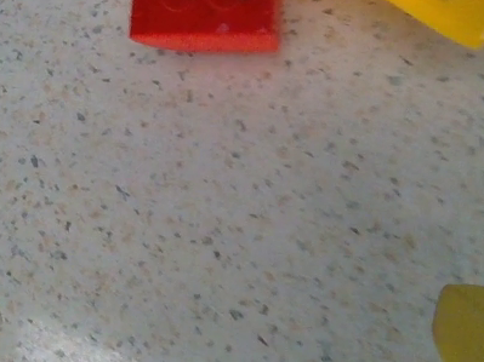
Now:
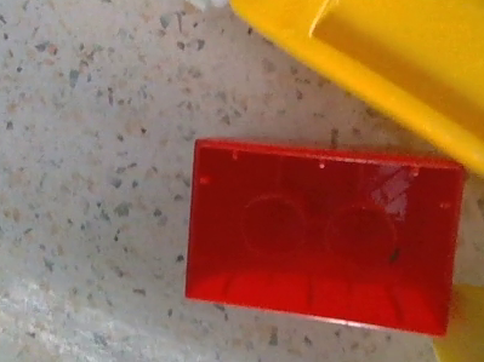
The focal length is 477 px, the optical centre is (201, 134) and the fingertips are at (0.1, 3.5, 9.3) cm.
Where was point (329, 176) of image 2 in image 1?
out of view
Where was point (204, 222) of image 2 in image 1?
out of view
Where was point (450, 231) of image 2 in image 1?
out of view
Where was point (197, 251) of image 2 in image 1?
[138, 10]
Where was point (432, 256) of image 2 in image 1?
out of view
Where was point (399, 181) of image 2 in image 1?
out of view
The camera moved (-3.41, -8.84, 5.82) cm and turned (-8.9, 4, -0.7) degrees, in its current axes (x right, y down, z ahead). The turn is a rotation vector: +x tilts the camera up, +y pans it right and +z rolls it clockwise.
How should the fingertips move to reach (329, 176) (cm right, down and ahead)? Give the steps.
Match in image 1: out of view, so can't triangulate
Depth by eye ≈ 8.7 cm
Right of the camera = (x − centre x) × depth / focal length = (329 − 201) × 8.7 / 477 = 2.3 cm
Down from the camera = (y − centre y) × depth / focal length = (176 − 134) × 8.7 / 477 = 0.8 cm
From the fingertips = (right, down, depth) − fingertips = (2.3, 0.8, 8.7) − (0.1, 3.5, 9.3) = (2.2, -2.7, -0.6) cm
Between the fingers? no
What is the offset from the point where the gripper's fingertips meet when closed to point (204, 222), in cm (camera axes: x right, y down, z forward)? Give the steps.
Match in image 1: out of view, so can't triangulate
Depth by eye ≈ 9.2 cm
Right of the camera = (x − centre x) × depth / focal length = (204 − 201) × 9.2 / 477 = 0.1 cm
Down from the camera = (y − centre y) × depth / focal length = (222 − 134) × 9.2 / 477 = 1.7 cm
From the fingertips = (right, down, depth) − fingertips = (0.1, 1.7, 9.2) − (0.1, 3.5, 9.3) = (0.0, -1.8, -0.1) cm
Between the fingers? maybe
